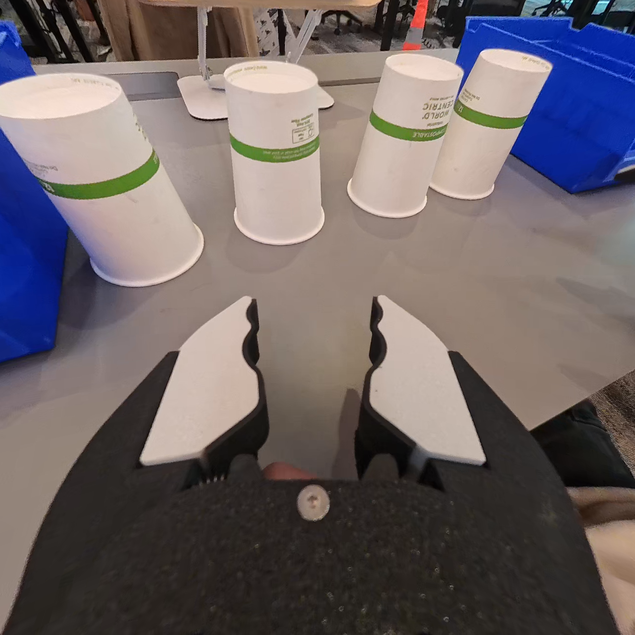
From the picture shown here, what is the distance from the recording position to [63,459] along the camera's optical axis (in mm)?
144

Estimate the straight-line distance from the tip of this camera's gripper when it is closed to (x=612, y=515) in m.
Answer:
0.318

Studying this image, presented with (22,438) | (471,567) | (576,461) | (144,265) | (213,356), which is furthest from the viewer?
(576,461)

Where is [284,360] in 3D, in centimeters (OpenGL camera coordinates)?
(-2.3, -3.0, -18.4)

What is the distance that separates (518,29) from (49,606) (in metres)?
0.694

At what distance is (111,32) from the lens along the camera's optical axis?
3.612 ft

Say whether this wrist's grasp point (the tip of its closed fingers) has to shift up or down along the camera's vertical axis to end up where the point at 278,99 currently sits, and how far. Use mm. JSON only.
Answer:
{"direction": "up", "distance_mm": 126}

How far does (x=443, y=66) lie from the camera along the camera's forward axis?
21.5 cm

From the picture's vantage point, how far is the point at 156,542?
0.044 meters

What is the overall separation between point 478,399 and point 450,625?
5.0 centimetres

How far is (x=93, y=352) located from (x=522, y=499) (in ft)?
0.751

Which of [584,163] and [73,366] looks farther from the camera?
[584,163]

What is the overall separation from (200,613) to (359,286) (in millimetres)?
206

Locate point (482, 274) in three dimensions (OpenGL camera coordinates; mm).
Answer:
(149, 39, -241)

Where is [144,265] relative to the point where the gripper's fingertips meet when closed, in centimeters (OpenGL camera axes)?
(-12.9, 3.0, -5.6)

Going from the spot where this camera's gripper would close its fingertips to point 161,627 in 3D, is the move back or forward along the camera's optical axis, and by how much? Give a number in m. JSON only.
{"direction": "back", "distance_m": 0.107}

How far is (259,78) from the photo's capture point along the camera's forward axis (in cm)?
17.6

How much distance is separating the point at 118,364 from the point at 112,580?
0.168m

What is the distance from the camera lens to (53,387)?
0.165m

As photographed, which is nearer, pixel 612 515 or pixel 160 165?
pixel 160 165

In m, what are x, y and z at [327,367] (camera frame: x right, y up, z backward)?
(0.007, -0.034, -0.183)

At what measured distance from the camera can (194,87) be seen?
1.392ft

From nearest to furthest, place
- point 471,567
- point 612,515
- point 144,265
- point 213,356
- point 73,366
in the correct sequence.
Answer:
point 471,567 → point 213,356 → point 73,366 → point 144,265 → point 612,515

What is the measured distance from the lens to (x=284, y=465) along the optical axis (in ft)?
0.474

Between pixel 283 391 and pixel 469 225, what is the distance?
256mm

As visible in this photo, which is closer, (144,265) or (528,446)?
(528,446)

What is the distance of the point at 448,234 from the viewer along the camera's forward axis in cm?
27.0
